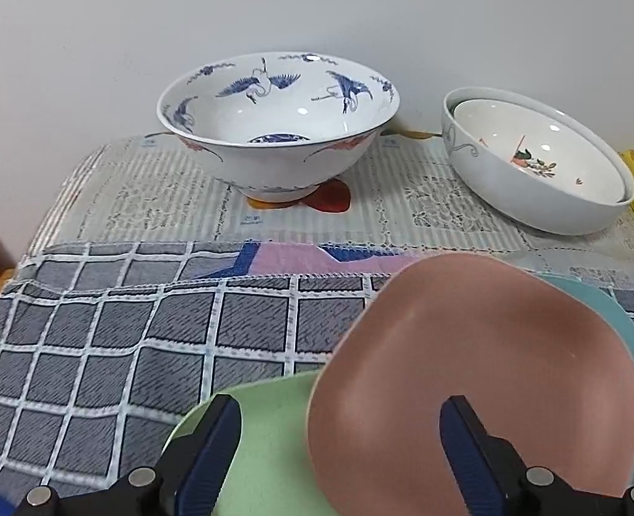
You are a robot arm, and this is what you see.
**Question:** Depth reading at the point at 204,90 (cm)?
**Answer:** Approx. 30.2 centimeters

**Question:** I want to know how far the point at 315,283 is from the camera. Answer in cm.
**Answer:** Approx. 22.6 centimeters

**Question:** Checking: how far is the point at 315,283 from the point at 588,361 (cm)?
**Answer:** Approx. 16.0 centimeters

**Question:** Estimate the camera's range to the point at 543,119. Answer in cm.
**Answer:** Approx. 34.5 centimeters

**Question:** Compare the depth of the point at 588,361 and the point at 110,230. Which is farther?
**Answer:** The point at 110,230

